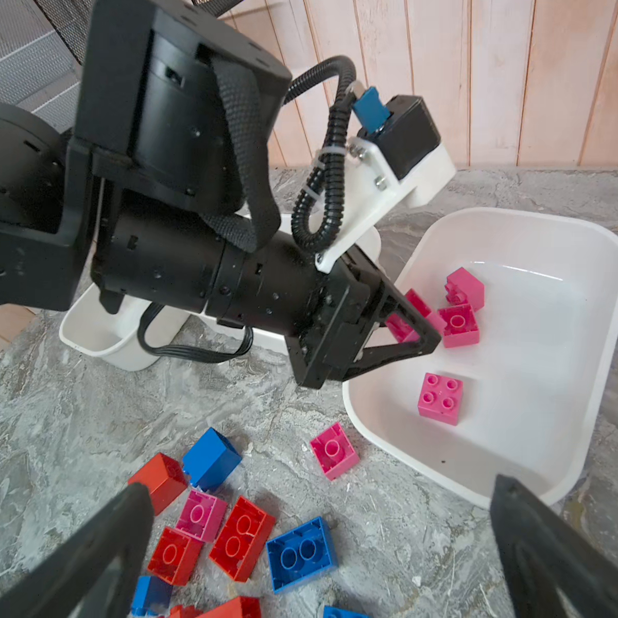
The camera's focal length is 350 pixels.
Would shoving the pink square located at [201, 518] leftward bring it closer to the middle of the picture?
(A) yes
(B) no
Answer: (B)
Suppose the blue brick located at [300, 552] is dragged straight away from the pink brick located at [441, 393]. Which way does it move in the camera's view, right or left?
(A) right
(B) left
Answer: (B)
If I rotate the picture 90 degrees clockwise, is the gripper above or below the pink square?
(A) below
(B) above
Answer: (A)
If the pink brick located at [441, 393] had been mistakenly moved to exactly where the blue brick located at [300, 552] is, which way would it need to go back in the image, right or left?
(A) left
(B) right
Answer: (B)
